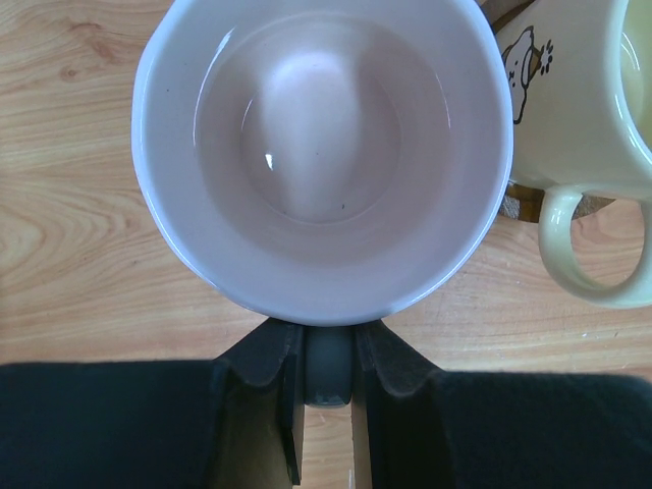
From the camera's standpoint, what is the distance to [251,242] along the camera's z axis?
0.376 ft

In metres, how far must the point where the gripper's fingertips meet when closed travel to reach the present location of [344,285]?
0.04

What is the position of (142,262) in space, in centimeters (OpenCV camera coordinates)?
(-9.8, 0.7, 20.4)

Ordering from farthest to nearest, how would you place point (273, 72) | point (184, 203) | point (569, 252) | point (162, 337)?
point (162, 337) > point (569, 252) > point (273, 72) > point (184, 203)

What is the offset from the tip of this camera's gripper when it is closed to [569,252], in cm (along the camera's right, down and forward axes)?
(10.1, -1.7, 1.7)

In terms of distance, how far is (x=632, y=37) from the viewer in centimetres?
16.9

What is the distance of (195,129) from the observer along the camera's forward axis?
10.6 centimetres

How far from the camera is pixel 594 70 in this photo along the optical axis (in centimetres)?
9.3

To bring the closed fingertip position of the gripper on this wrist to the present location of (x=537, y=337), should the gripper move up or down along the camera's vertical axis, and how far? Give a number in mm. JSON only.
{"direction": "down", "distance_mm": 30}

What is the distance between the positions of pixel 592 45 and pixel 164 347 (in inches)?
8.64

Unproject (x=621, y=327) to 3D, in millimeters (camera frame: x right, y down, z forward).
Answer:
(157, 43, 213)

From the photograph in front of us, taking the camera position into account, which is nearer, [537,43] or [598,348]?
[537,43]

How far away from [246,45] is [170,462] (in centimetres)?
10.8

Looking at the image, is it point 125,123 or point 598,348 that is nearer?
point 125,123

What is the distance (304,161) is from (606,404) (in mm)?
113

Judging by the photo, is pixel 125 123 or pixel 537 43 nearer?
pixel 537 43

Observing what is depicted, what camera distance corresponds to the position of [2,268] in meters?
0.20

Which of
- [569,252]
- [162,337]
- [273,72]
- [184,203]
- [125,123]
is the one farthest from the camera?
[162,337]

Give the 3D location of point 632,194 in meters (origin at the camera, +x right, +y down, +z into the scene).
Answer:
(0.085, -0.015, 0.112)

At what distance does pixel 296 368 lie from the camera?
0.08m

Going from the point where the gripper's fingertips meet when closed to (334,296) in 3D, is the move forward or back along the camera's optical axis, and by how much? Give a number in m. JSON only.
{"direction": "back", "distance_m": 0.044}

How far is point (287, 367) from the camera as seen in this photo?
0.251 ft

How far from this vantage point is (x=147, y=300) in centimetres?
20.8

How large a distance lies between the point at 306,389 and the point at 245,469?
5.5 centimetres

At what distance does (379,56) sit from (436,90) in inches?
0.82

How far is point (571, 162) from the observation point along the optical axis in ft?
0.40
